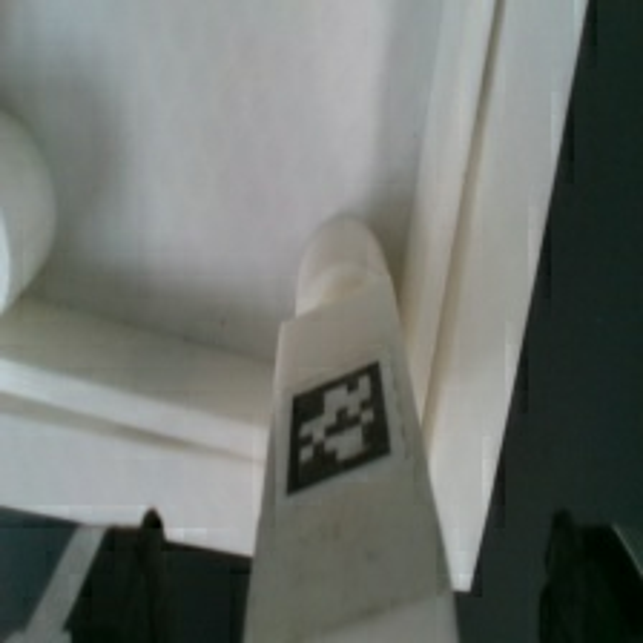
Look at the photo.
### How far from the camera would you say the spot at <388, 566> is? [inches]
2.8 in

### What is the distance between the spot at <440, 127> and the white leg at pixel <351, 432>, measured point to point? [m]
0.064 m

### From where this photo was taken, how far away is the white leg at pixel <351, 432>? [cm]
9.2 cm

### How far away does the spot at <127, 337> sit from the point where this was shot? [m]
0.160 m

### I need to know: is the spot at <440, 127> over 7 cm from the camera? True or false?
true

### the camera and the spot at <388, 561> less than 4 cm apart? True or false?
false

